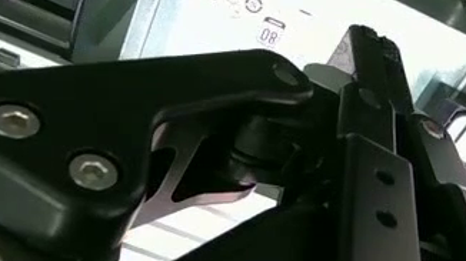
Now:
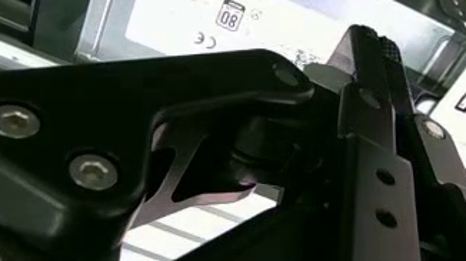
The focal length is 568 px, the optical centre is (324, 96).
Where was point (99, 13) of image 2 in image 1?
[140, 30]
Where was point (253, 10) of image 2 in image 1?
[293, 27]
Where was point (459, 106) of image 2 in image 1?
out of view
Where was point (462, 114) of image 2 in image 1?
out of view
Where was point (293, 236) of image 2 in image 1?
on the gripper
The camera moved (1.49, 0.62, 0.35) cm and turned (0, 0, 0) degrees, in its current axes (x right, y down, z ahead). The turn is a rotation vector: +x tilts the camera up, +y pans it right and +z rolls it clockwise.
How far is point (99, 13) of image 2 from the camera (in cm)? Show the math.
Match in image 1: (140, 30)
Lens distortion: small
Without the rotation = (140, 30) rotated by (0, 0, 0) degrees = (140, 30)
Shift in x = 140 - 99 = 41 px
Pixels from centre = 140 - 324 = -184 px
Depth = (focal length * move right - pixels from centre * move ahead) / shift = (568 * 1.49 - (-184) * 0.35) / 41 = (846.32 - (-64.4)) / 41 = 910.72 / 41 = 22.2 cm
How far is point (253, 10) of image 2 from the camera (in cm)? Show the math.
Match in image 1: (293, 27)
Lens distortion: small
Without the rotation = (293, 27) rotated by (0, 0, 0) degrees = (293, 27)
Shift in x = 293 - 253 = 40 px
Pixels from centre = 293 - 324 = -31 px
Depth = (focal length * move right - pixels from centre * move ahead) / shift = (568 * 1.49 - (-31) * 0.35) / 40 = (846.32 - (-10.85)) / 40 = 857.17 / 40 = 21.4 cm
